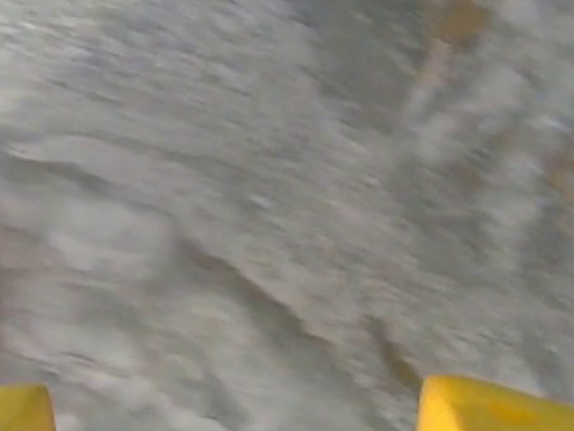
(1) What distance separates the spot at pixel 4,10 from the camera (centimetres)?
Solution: Somewhere near 14.9 centimetres.
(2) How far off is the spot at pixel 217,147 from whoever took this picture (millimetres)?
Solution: Depth: 150 millimetres.
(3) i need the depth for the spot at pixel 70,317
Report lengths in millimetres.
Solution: Depth: 151 millimetres.
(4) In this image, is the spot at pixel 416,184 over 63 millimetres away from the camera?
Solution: Yes.
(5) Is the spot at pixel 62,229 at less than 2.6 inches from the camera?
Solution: No.
